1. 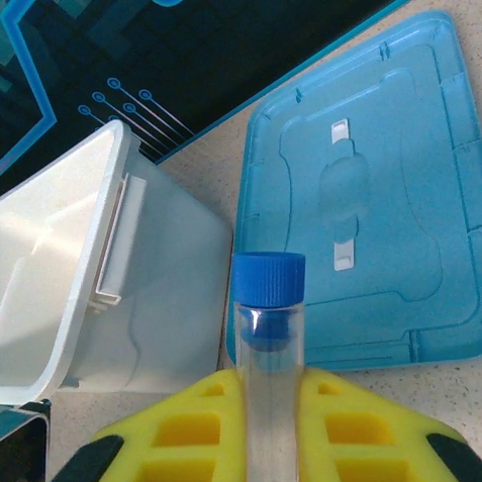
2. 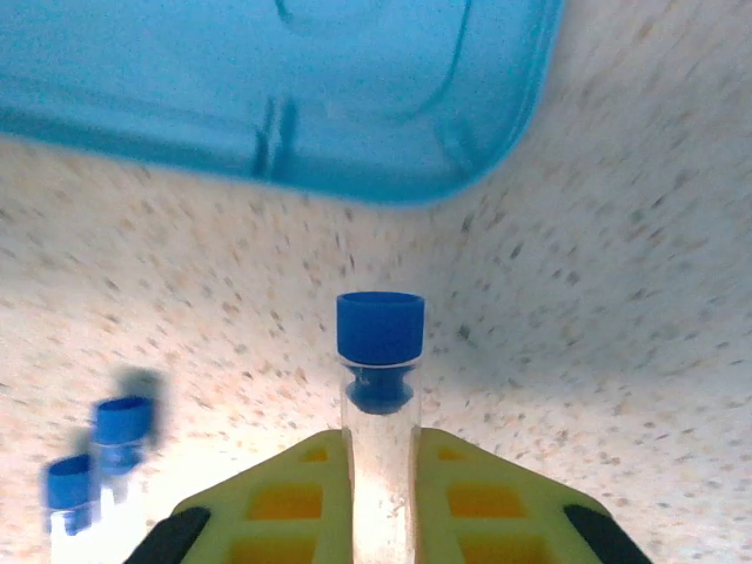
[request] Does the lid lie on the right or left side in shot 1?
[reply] right
